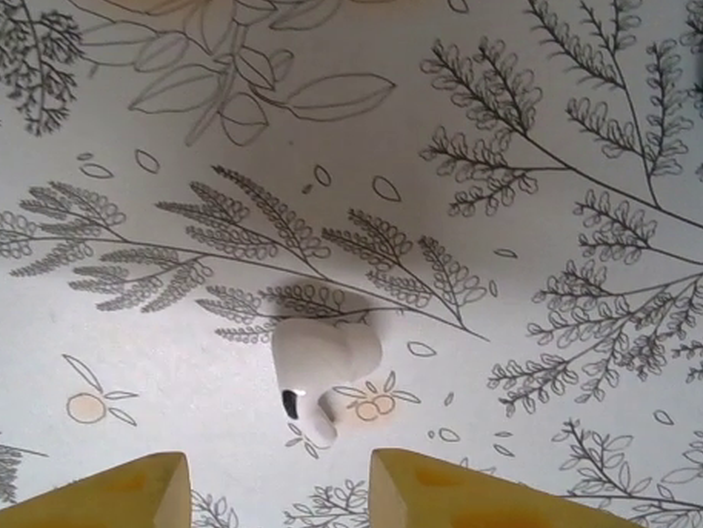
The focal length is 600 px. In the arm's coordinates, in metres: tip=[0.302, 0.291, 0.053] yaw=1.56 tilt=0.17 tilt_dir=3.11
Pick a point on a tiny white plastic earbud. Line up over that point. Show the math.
Tiny white plastic earbud: at (319, 356)
Where the gripper would land: (277, 367)
Offset right in the image ≈ 0.009 m
Offset up in the image ≈ 0.002 m
Image right, in the arm's axes = (cos(yaw), sin(yaw)) = (cos(1.56), sin(1.56)) = (0.011, 1.000)
Image up, in the arm's axes = (-sin(yaw), cos(yaw)) = (-1.000, 0.011)
Move = offset right * image right + offset up * image up = 0.009 * (0.011, 1.000) + 0.002 * (-1.000, 0.011) = (-0.002, 0.009) m
New position = tip + move = (0.302, 0.291) + (-0.002, 0.009) = (0.300, 0.300) m
Distance to move = sqrt((-0.002)^2 + 0.009^2) = 0.009 m
Lined up already (within 0.02 m)? 0.009 < 0.02, so yes
